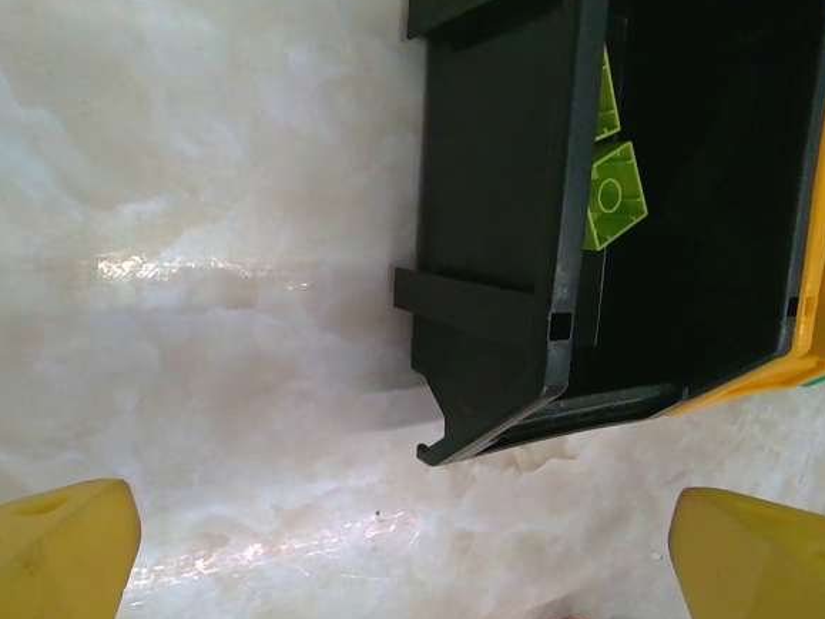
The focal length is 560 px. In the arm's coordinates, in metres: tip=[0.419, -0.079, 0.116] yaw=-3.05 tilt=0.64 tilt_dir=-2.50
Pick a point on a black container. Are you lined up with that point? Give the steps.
Black container: pixel (546, 338)
Going straight down, the gripper lands at: (234, 380)
Gap right in the picture: about 0.053 m
Gap up in the picture: about 0.021 m
Picture right, in the arm's axes = (cos(yaw), sin(yaw)) = (cos(-3.05), sin(-3.05)) = (-0.996, -0.091)
Picture up, in the arm's axes = (-sin(yaw), cos(yaw)) = (0.091, -0.996)
Move = gap right * picture right + gap up * picture up = 0.053 * (-0.996, -0.091) + 0.021 * (0.091, -0.996) = (-0.051, -0.026) m
Goal = tip + move = (0.419, -0.079) + (-0.051, -0.026) = (0.368, -0.105) m
Distance to move = sqrt((-0.051)^2 + (-0.026)^2) = 0.057 m
Lined up (within 0.02 m)? 0.057 >= 0.02, so no
